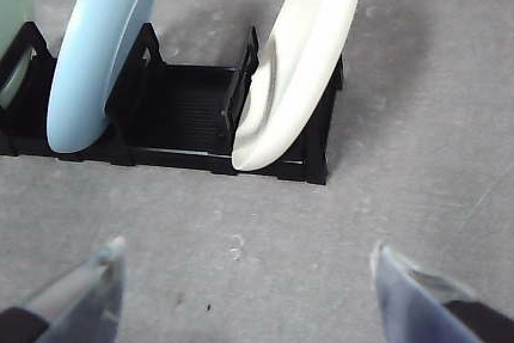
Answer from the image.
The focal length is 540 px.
The planar move that aligns the end effector with the blue plate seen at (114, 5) is 94 mm to the left and 33 mm up.
In the pointing direction, the distance still to close between the jaws and the blue plate is 269 mm.
